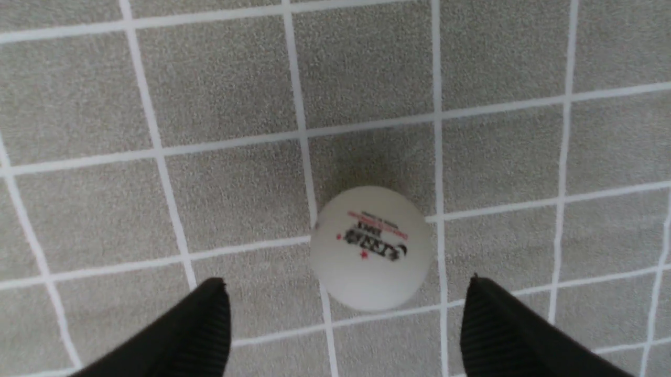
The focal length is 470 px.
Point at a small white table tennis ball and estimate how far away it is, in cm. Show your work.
Pixel: (371, 246)
Endpoints: (343, 303), (398, 193)
Apparent size = √((398 - 343)² + (303 - 193)²) = 123 px
True size ≈ 4.0 cm
Depth = focal length · true size / apparent size = 470 · 4.0 / 123 = 15.3 cm
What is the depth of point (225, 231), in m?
0.17
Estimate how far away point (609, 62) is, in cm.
16.7
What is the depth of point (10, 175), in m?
0.15
